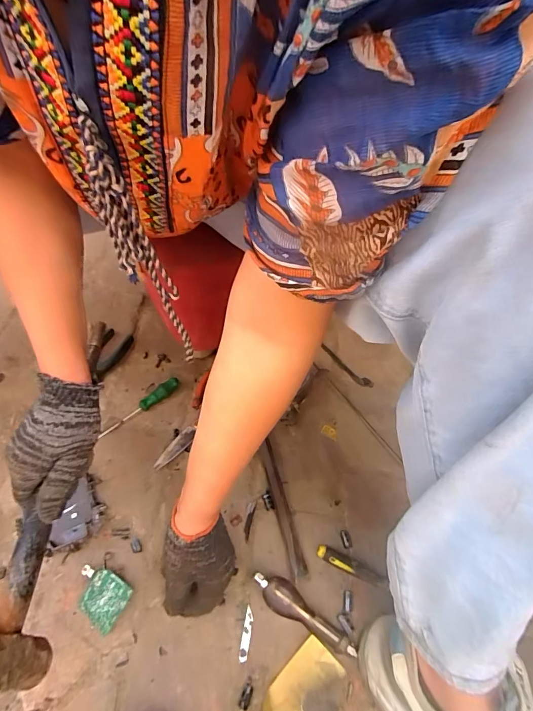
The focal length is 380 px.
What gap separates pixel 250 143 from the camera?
0.714 ft

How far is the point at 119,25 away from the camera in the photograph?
0.15 metres

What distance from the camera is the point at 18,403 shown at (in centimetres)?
59.8

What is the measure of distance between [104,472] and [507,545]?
18.70 inches

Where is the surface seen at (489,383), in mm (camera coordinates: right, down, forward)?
(113, 14, 193)

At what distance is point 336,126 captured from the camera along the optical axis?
17.3 cm

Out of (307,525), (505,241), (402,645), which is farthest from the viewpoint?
(307,525)

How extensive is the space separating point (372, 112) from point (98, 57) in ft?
0.39

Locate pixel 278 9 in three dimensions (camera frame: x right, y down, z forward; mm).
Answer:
(5, -145, 159)

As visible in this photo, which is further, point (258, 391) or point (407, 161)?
point (258, 391)

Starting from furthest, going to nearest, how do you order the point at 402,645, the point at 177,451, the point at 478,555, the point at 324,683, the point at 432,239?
the point at 177,451 → the point at 324,683 → the point at 402,645 → the point at 478,555 → the point at 432,239

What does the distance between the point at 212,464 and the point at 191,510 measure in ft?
0.20

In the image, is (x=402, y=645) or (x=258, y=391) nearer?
(x=258, y=391)

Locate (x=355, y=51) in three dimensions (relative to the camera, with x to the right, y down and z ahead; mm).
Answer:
(35, -118, 147)

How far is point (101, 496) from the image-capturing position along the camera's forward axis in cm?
50.6

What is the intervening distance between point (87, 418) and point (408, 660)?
0.38 meters

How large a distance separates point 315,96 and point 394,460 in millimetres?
502

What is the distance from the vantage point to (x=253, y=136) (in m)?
0.21

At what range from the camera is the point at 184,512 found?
0.38m

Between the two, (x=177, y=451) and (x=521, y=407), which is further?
(x=177, y=451)

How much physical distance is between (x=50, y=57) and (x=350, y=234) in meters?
0.17

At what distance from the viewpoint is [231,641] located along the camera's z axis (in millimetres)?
421

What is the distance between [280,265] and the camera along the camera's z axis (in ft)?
0.75
